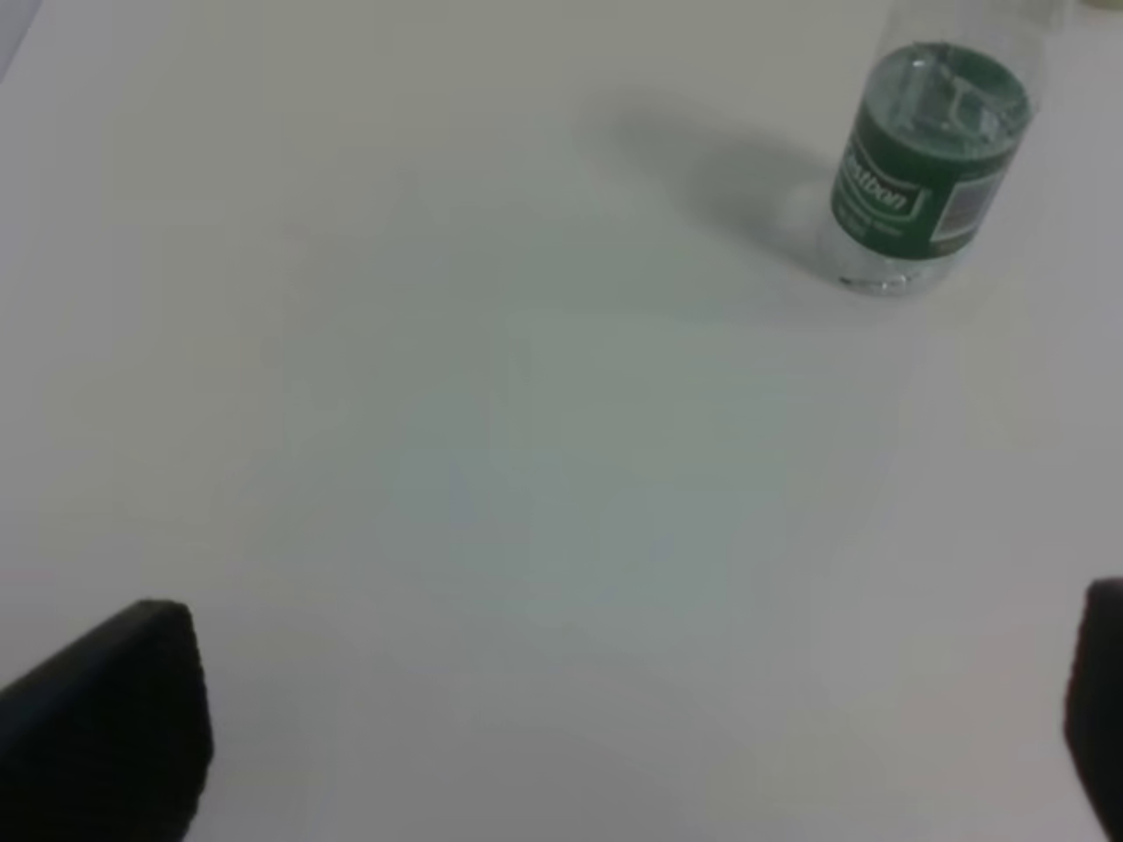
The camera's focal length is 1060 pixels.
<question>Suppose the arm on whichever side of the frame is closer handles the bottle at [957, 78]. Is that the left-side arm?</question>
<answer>no</answer>
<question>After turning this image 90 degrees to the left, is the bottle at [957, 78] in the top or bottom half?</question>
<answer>top</answer>
